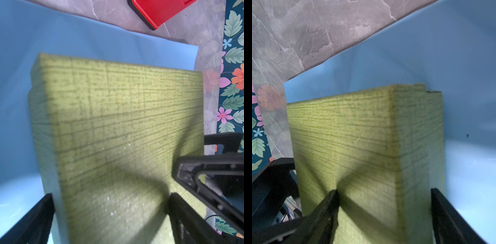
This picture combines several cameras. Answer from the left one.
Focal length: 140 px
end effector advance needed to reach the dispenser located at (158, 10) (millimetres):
152
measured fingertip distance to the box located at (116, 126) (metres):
0.056
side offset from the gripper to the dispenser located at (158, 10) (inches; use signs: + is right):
+2.4
